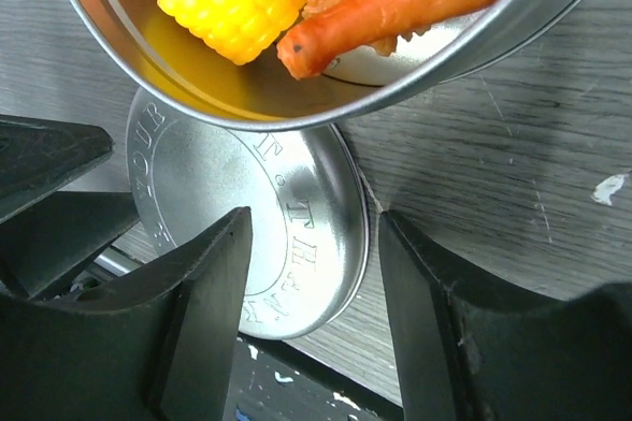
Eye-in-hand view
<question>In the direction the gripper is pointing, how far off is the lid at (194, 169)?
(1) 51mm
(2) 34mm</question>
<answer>(2) 34mm</answer>
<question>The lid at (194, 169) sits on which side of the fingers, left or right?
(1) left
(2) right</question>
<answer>(1) left</answer>
